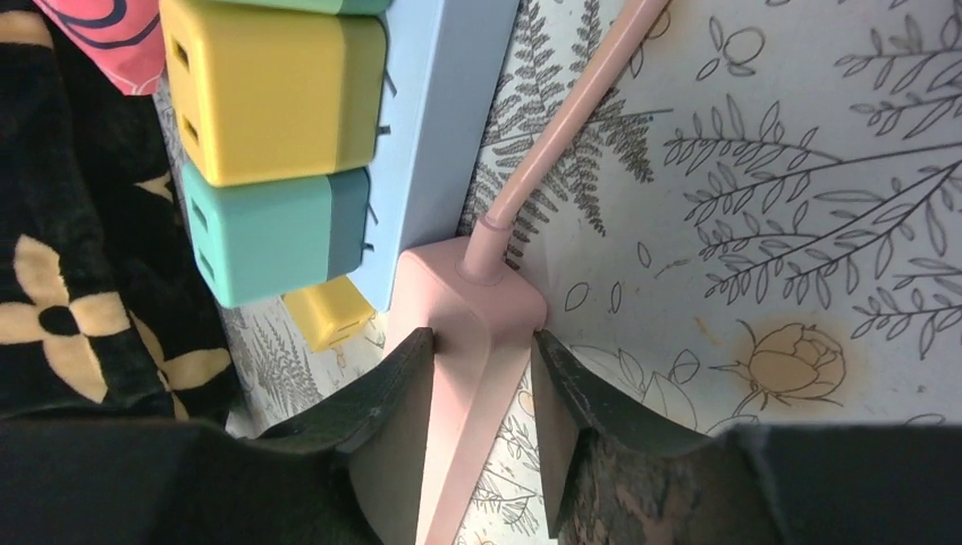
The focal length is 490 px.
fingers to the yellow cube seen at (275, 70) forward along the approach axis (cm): 2.7
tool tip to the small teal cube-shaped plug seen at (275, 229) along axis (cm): 1.8
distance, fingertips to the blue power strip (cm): 8.4
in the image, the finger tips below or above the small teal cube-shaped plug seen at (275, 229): below
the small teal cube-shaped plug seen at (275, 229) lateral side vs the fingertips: left
